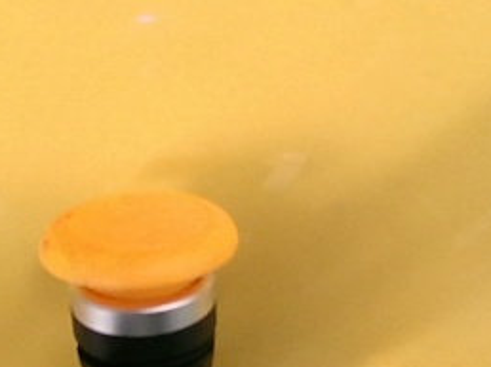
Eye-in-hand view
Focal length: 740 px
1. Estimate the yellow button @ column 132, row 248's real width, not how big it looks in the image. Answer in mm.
Somewhere near 36 mm.
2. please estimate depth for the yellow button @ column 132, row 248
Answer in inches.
I'd say 5.2 in.
